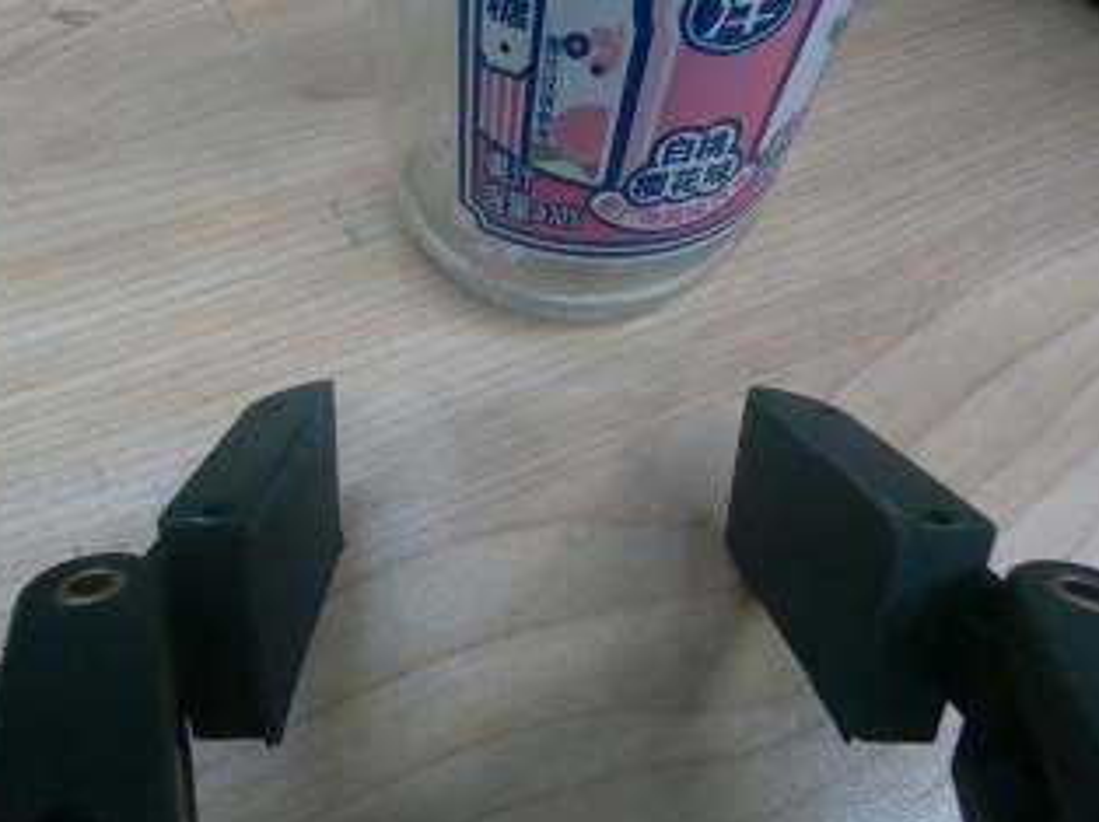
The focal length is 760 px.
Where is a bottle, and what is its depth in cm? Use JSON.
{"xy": [596, 117], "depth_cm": 8.5}
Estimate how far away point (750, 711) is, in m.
0.097
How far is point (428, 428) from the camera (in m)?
0.117
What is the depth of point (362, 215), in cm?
13.7
